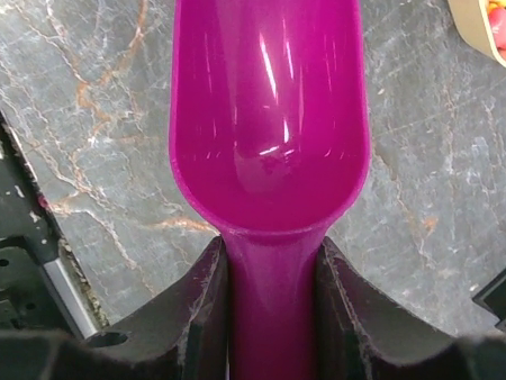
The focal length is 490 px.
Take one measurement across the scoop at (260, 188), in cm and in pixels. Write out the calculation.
Real size ≈ 4.9 cm
Endpoints: (181, 188), (360, 188)
Size in pixels = 360 - 181 = 179 px
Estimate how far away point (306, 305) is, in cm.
12.2
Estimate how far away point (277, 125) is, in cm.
15.7
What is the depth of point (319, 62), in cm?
15.6
